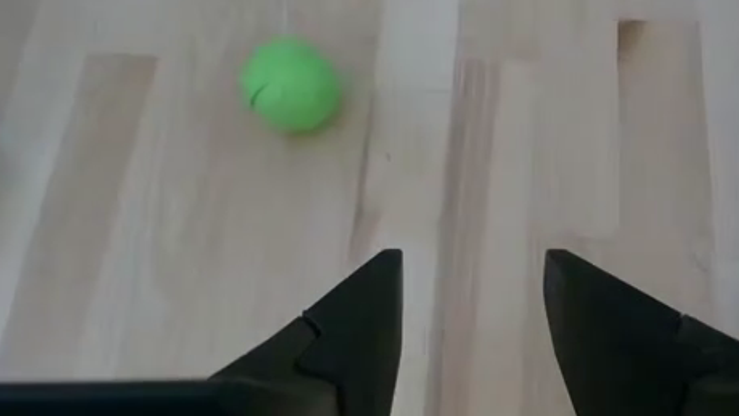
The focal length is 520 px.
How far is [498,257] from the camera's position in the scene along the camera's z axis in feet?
0.872

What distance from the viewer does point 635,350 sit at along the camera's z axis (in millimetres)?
66

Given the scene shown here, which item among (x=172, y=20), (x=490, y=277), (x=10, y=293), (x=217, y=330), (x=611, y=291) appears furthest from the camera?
(x=172, y=20)

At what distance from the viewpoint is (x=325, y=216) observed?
291 millimetres

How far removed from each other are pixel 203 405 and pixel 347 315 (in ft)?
0.133

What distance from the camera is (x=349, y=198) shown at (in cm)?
29.1

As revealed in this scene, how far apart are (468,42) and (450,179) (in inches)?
3.41

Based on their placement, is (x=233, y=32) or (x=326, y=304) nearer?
(x=326, y=304)

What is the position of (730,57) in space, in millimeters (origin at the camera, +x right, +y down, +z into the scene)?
(203, -85, 268)

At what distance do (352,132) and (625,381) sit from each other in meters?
0.246

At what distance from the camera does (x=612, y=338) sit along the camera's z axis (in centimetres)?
7.2

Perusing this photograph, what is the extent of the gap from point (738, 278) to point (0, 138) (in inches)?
16.97

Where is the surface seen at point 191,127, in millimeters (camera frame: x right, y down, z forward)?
(-105, -48, 323)

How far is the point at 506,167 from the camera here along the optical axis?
0.910ft

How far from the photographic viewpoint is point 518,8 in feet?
0.990

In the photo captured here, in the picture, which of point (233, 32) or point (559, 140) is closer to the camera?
point (559, 140)

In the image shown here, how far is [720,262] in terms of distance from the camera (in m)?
0.243

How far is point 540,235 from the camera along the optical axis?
0.264 metres

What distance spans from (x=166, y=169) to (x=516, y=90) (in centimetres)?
20.9

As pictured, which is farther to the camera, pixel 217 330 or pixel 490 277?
pixel 217 330

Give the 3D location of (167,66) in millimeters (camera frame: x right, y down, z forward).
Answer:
(-125, -89, 339)

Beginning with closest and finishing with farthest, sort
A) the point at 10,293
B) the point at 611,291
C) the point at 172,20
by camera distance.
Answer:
the point at 611,291 < the point at 10,293 < the point at 172,20

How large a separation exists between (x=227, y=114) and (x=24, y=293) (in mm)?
149
